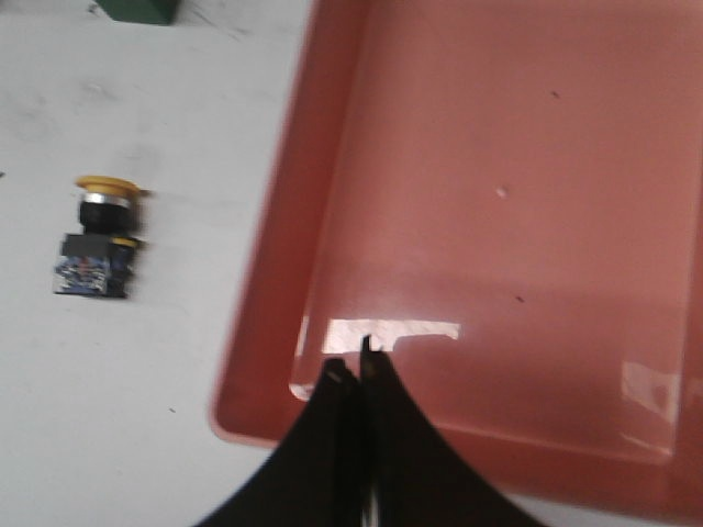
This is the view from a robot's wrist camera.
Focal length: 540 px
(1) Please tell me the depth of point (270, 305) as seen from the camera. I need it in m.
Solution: Approx. 0.28m
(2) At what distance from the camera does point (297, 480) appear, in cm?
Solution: Approx. 7cm
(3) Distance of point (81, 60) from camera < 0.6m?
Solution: Yes
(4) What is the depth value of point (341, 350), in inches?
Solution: Approx. 13in
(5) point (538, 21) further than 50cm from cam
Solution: No
